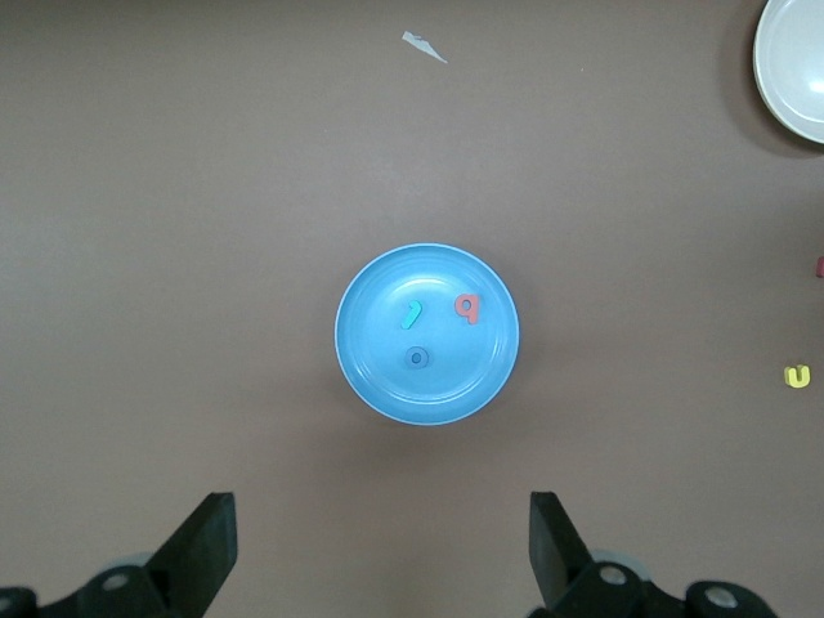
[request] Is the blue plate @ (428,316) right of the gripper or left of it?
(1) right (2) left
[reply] 1
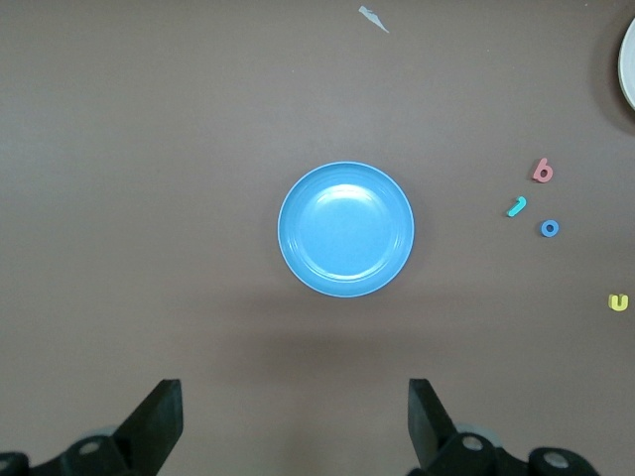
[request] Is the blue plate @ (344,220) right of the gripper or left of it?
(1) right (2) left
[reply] 1
